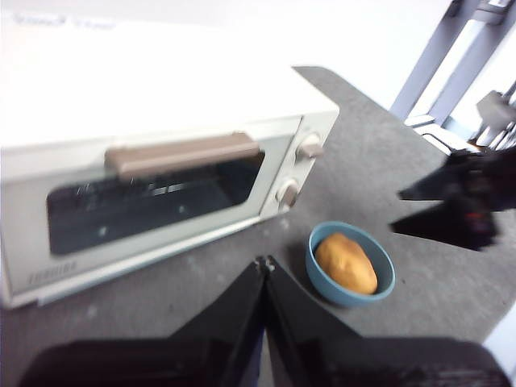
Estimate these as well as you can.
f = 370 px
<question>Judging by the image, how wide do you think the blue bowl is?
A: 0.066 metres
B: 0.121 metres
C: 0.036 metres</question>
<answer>B</answer>
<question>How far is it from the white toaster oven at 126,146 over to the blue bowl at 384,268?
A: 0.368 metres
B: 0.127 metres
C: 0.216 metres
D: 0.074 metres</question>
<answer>A</answer>
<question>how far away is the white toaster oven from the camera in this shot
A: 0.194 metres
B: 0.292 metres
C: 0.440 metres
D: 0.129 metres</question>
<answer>B</answer>
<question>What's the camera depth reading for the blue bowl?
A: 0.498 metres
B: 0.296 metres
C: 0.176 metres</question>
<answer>A</answer>
